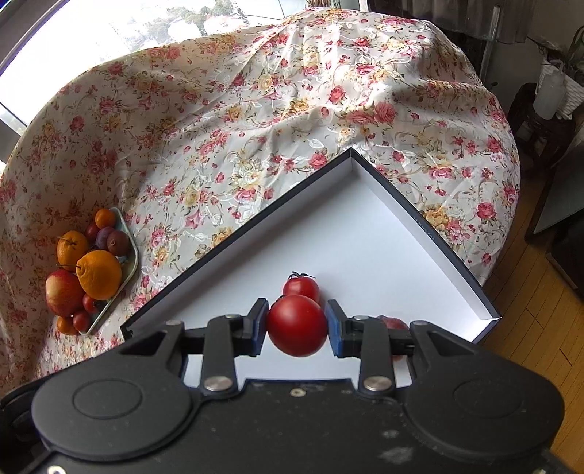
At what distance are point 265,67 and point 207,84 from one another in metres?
0.11

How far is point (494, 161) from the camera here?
264 millimetres

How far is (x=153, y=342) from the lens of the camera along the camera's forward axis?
7.4cm

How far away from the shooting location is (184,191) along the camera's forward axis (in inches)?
13.67

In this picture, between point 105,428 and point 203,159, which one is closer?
point 105,428

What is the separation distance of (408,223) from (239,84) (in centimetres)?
35.6

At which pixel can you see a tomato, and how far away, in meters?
(296, 325), 0.114 meters

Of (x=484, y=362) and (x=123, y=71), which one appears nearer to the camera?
(x=484, y=362)

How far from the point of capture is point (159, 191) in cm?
36.9

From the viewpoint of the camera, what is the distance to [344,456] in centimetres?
3.6

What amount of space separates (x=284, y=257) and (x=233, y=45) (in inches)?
16.94

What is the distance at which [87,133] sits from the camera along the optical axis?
29.7 cm

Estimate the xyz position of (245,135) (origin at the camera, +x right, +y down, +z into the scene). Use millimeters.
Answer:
(-71, -135, 330)

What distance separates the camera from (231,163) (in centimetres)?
33.9

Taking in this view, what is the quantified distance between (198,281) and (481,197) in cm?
32.8

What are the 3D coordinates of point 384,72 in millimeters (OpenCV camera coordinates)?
(97, -191, 259)

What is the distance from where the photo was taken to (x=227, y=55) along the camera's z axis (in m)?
0.42
